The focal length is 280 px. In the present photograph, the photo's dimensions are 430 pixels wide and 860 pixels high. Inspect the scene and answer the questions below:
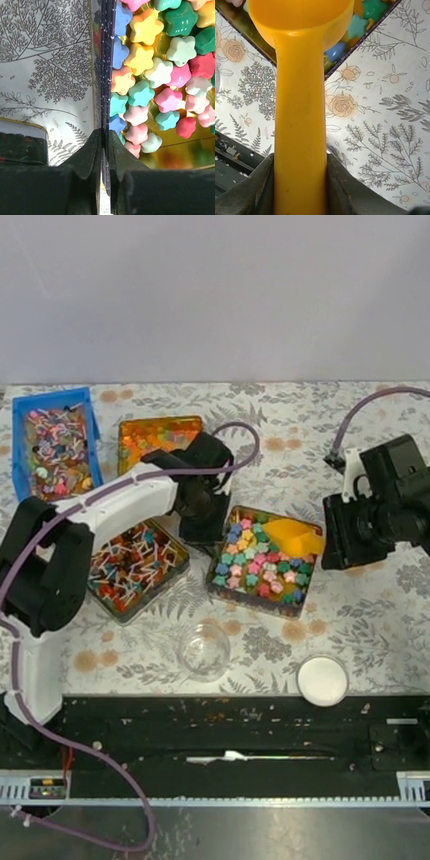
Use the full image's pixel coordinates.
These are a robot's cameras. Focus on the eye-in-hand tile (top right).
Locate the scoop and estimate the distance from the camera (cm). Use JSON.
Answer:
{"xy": [301, 10], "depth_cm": 11.7}

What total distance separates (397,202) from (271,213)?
0.934 feet

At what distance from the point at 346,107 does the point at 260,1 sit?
0.222 meters

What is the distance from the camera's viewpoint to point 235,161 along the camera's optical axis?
0.404 meters

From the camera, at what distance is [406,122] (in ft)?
1.048

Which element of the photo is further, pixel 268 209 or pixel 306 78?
pixel 306 78

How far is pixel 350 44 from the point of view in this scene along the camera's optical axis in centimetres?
28.7

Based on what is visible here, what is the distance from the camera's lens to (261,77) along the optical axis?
343 mm

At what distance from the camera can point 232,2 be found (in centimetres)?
30.4

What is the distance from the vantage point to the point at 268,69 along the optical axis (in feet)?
1.111

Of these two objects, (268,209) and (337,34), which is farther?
(337,34)

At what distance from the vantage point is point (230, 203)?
0.077m

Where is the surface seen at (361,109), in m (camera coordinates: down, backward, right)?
(0.003, -0.327, 0.044)

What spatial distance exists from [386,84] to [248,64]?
0.537 feet

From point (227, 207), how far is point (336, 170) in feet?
0.162

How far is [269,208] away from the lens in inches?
3.82

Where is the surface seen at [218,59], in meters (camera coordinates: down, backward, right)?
(-0.060, -0.349, -0.132)

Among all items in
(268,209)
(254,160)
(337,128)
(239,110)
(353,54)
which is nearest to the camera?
(268,209)
